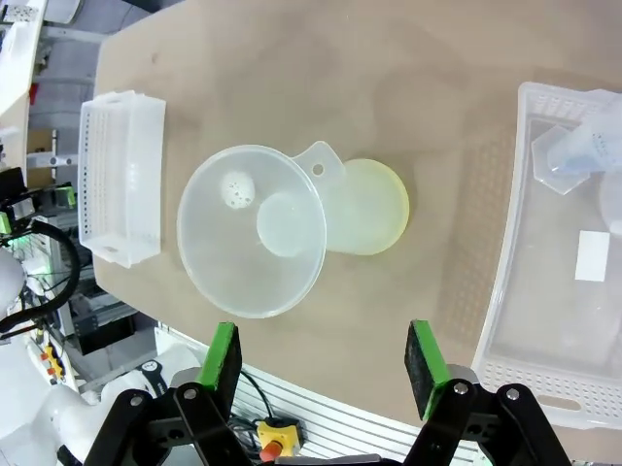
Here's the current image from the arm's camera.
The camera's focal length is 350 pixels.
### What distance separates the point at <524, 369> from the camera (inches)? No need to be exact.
13 in

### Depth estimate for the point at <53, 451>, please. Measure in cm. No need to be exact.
47 cm

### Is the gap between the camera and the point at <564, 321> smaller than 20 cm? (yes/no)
no

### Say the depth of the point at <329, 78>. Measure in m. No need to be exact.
0.38 m

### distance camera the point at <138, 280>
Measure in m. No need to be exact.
0.64 m

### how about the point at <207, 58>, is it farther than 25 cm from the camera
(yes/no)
yes

